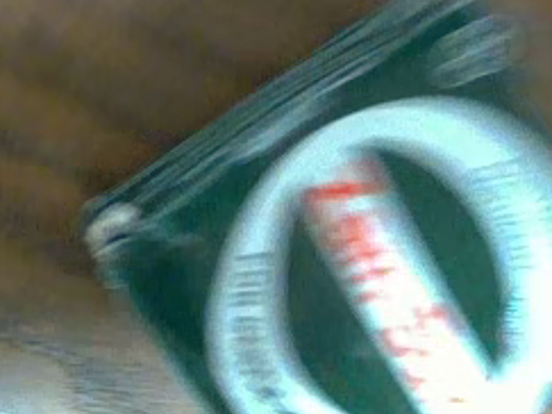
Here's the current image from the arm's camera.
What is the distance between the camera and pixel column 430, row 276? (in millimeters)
Depth: 108 mm.
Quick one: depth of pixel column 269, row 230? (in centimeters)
10.2 cm from the camera.
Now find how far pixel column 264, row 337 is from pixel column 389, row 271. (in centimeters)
Looks like 2.0 cm.
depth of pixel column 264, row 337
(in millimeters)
Estimated at 103 mm.
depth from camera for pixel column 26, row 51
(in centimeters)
Close to 10.6 cm.
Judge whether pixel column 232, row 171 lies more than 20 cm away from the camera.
no
